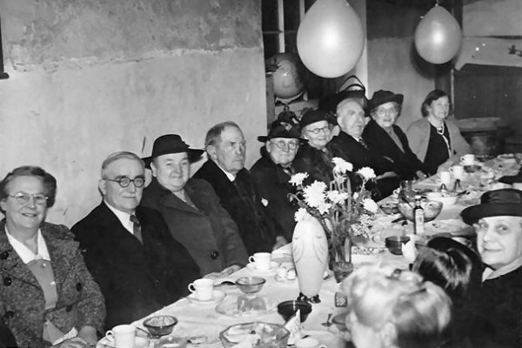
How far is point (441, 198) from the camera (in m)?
4.63
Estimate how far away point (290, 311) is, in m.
2.66
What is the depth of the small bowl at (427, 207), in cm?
406.6
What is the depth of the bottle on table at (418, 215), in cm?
382.0
